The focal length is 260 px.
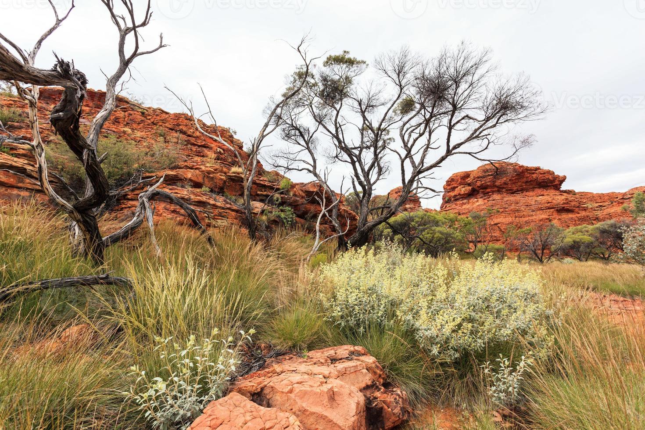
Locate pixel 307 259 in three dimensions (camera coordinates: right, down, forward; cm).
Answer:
(-38, 114, 676)

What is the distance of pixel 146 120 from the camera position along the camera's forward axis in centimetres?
1241

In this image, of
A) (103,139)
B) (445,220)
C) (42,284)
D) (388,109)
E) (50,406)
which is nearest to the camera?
(50,406)

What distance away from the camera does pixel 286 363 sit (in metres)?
2.48

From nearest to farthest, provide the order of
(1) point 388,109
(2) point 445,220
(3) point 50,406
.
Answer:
(3) point 50,406 → (1) point 388,109 → (2) point 445,220

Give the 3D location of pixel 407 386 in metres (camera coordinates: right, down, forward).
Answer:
(0.85, 1.70, 2.62)

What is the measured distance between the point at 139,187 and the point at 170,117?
7.20 metres

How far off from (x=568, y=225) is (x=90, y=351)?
1862 inches

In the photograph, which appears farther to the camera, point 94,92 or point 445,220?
point 445,220

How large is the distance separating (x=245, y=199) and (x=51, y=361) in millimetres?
5405

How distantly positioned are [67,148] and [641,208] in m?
42.2

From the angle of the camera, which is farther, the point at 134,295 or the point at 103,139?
the point at 103,139

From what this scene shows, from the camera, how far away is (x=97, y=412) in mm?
1719

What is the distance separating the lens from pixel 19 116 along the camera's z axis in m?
8.67

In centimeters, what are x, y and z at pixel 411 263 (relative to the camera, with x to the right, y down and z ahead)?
(175, 96, 519)

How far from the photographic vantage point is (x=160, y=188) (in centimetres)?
764

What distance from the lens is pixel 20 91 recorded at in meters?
2.74

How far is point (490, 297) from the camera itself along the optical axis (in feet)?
11.0

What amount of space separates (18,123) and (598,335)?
45.4ft

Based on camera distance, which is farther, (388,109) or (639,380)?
(388,109)

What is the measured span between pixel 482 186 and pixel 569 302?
45.9 metres

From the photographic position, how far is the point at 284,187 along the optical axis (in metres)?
10.4

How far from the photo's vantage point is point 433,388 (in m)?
2.67
